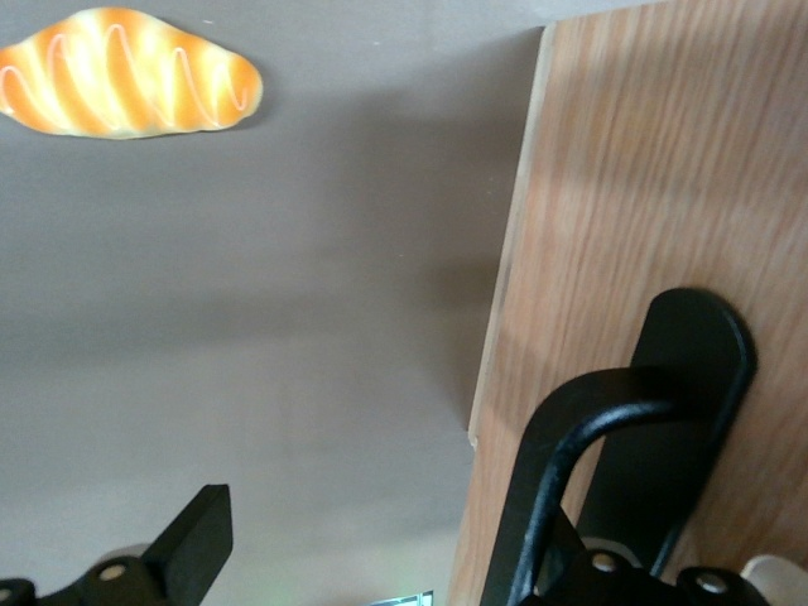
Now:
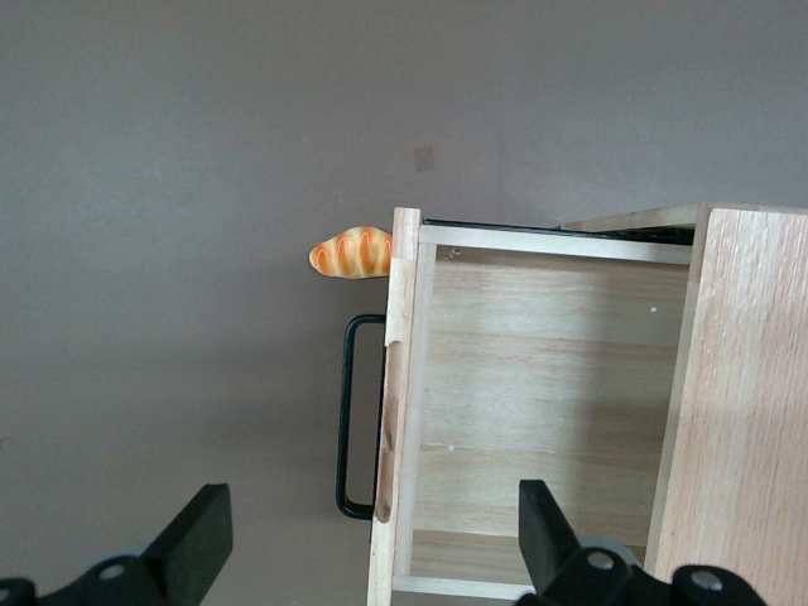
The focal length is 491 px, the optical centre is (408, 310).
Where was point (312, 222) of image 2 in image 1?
out of view
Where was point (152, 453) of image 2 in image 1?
out of view
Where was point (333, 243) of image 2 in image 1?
[36, 48]
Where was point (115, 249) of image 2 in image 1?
out of view
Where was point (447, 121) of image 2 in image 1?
out of view
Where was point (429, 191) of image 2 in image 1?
out of view
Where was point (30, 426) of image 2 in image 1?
out of view
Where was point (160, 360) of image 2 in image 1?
out of view
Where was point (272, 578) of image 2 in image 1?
out of view
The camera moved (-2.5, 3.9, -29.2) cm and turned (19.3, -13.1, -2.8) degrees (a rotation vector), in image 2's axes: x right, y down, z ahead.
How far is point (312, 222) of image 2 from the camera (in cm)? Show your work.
Same point in image 1: out of view, so can't triangulate
Estimated depth ≈ 62.3 cm
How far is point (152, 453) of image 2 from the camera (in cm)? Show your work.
Same point in image 1: out of view, so can't triangulate
Estimated depth ≈ 66.7 cm
